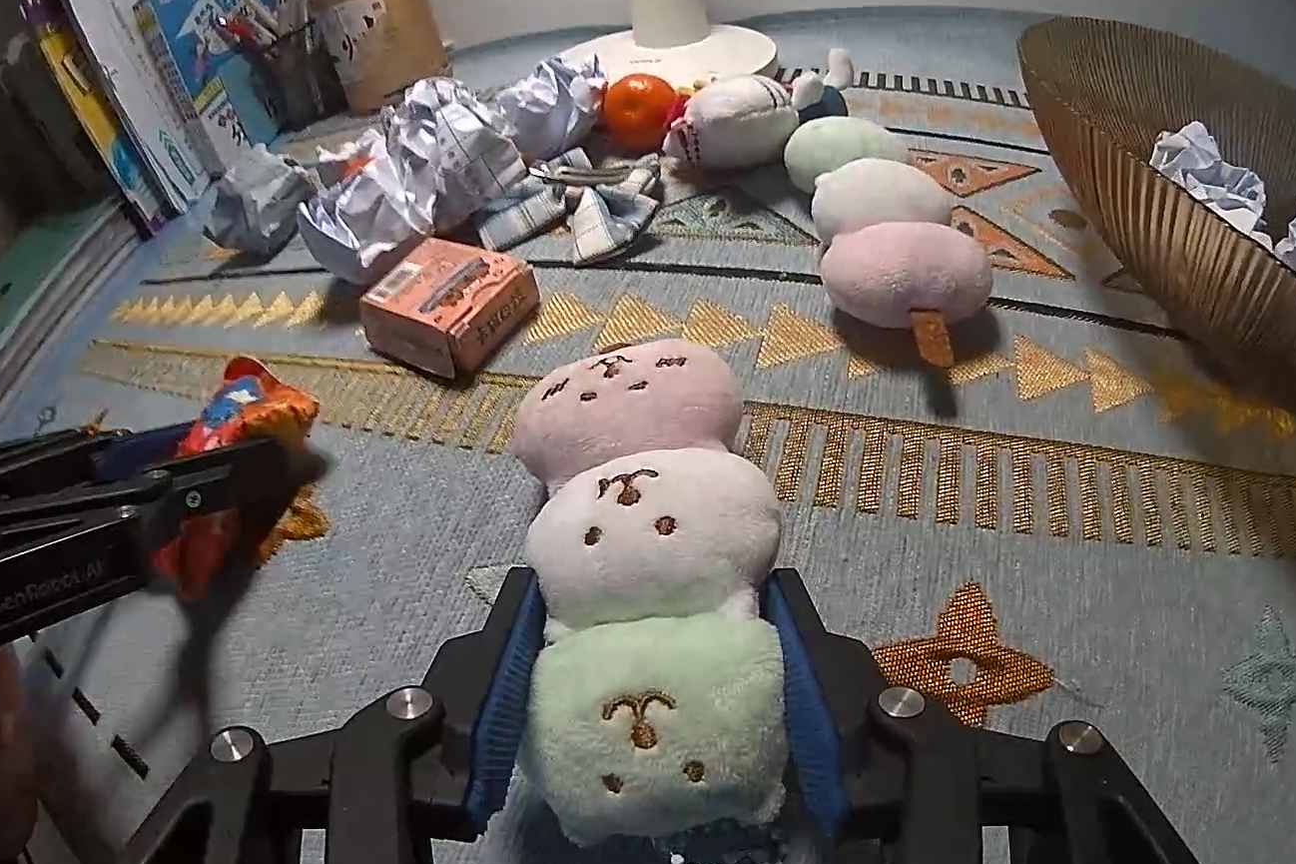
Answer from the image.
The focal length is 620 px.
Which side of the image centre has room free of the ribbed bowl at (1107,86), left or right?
left
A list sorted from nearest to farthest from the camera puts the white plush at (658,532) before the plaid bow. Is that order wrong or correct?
correct
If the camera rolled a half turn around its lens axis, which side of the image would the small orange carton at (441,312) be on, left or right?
right
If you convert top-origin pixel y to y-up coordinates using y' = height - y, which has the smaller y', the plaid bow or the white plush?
the white plush
